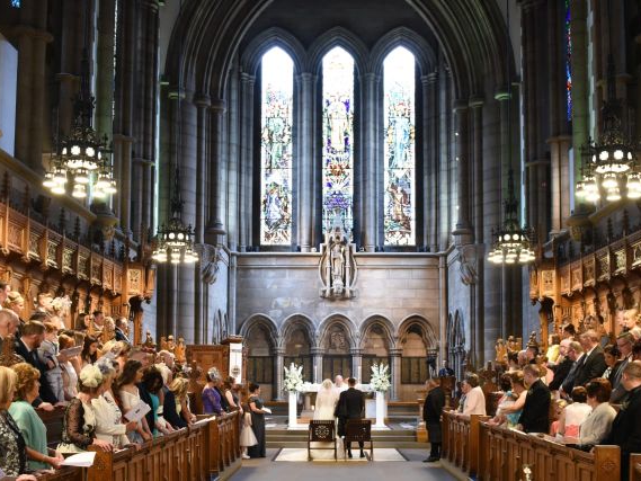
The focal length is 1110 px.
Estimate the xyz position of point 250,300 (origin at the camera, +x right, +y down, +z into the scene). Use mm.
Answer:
(-2354, 2012, 37454)

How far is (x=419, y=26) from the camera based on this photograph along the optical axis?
39211mm

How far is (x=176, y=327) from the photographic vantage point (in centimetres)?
3062

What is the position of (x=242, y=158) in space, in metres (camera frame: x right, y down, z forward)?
(-2.69, -2.84, 38.39)

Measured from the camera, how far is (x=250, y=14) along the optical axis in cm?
3539

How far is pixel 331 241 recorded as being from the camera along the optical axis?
37.3m

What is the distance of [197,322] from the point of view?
3160cm

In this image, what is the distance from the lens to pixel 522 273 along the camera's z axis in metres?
29.7

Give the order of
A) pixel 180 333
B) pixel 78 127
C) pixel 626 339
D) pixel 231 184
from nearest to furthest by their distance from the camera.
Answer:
pixel 626 339 < pixel 78 127 < pixel 180 333 < pixel 231 184

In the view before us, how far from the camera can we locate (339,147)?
39.3m

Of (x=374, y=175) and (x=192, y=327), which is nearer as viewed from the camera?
(x=192, y=327)

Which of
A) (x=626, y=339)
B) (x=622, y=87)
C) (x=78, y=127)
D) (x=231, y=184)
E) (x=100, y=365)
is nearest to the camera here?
(x=100, y=365)

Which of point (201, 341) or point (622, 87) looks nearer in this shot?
point (622, 87)

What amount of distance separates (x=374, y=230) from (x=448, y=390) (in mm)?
15013

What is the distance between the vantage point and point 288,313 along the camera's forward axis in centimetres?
3734

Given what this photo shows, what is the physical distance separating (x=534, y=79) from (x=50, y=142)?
494 inches

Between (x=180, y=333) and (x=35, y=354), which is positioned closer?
(x=35, y=354)

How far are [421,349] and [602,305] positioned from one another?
17.2 m

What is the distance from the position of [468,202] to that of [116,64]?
42.1ft

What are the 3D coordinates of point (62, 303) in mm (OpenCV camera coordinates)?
(-3231, 790, 13901)

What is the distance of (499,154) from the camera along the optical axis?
31.7m

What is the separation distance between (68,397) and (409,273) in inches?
1069

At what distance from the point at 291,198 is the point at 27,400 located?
104 ft
